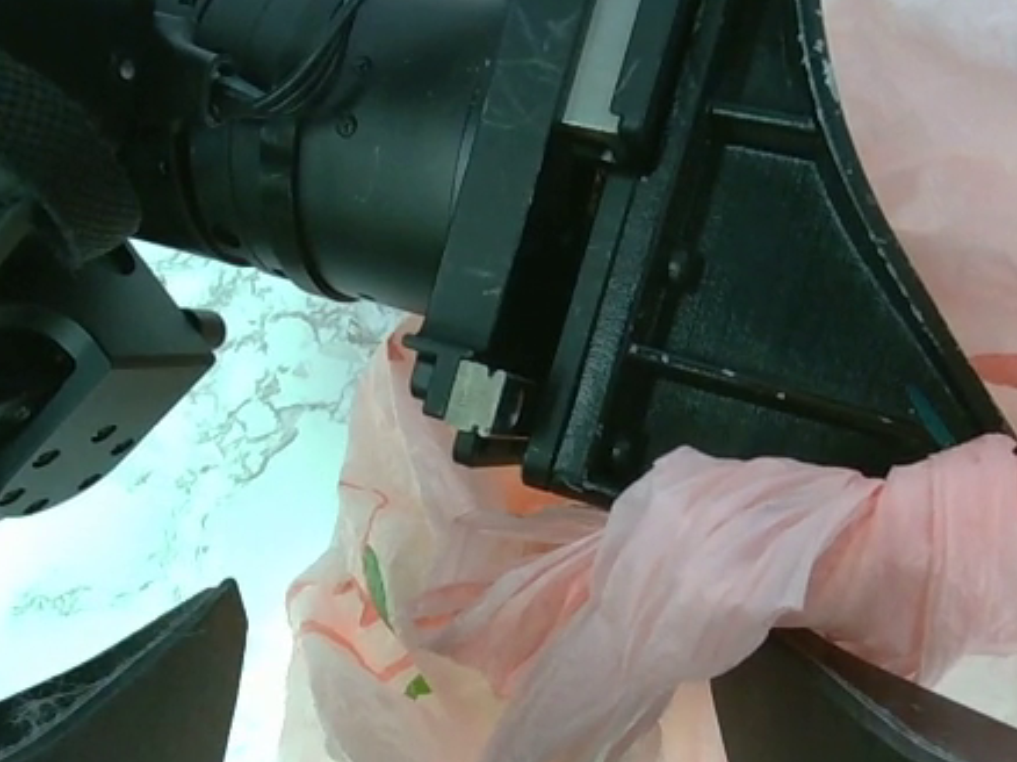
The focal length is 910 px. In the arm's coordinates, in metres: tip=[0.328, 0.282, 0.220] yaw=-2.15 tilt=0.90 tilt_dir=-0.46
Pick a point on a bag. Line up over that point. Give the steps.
Bag: at (572, 695)
Going straight down, the gripper lands at: (480, 603)
Gap right in the image ≈ 0.017 m
Gap up in the image ≈ -0.012 m
Image right, in the arm's axes = (cos(yaw), sin(yaw)) = (cos(-2.15), sin(-2.15)) = (-0.547, -0.837)
Image up, in the arm's axes = (-sin(yaw), cos(yaw)) = (0.837, -0.547)
Move = gap right × image right + gap up × image up = 0.017 × (-0.547, -0.837) + (-0.012) × (0.837, -0.547) = (-0.019, -0.008) m
Goal = tip + move = (0.328, 0.282) + (-0.019, -0.008) = (0.309, 0.274) m
Length of the move = √((-0.019)² + (-0.008)²) = 0.021 m
Lined up before moving (within 0.02 m)? 0.021 ≥ 0.02, so no
